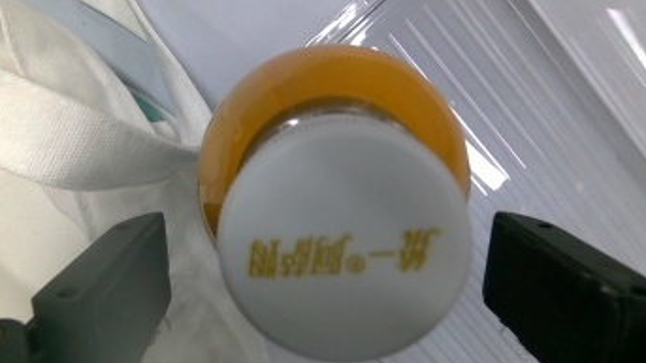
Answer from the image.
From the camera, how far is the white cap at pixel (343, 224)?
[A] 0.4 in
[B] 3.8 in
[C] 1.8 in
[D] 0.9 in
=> C
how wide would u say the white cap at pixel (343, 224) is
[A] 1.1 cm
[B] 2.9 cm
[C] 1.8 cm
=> B
